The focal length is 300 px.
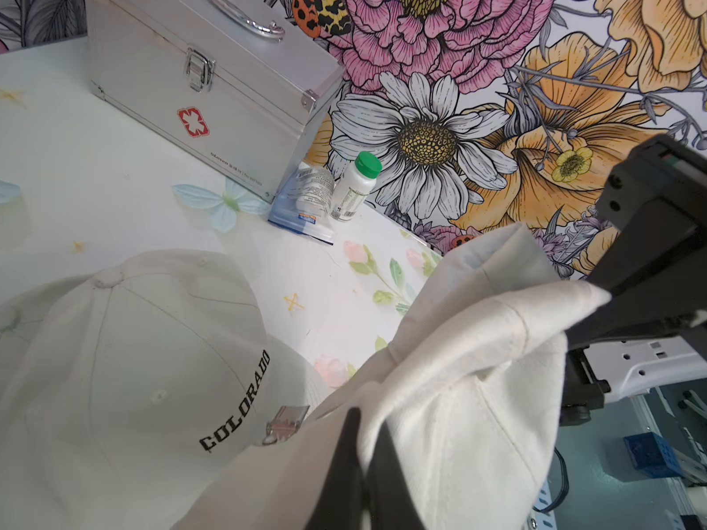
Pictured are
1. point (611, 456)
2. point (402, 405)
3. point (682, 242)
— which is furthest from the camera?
point (611, 456)

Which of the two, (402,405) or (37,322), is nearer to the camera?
(402,405)

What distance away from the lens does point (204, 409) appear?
0.210m

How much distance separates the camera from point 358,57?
0.467 meters

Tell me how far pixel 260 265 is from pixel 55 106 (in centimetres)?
29.1

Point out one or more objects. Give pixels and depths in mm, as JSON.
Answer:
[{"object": "blue-edged plastic packet", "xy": [307, 206], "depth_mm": 438}, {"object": "silver metal case", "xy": [209, 87], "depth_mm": 352}, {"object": "white green-lidded bottle", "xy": [356, 183], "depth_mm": 441}]

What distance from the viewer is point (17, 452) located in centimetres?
17.3

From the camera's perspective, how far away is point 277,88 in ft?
1.098

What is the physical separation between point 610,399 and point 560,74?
421mm

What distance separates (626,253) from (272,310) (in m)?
0.322

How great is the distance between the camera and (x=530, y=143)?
0.493 meters

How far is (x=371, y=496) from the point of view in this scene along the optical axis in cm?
6.4

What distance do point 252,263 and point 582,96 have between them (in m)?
0.536

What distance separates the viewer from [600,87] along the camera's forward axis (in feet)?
1.375

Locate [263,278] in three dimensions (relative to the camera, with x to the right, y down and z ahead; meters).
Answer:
(-0.110, 0.015, 0.375)

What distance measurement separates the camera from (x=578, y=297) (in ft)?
0.404

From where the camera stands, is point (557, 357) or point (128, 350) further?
point (128, 350)

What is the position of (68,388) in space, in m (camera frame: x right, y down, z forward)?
(-0.152, 0.062, 0.169)
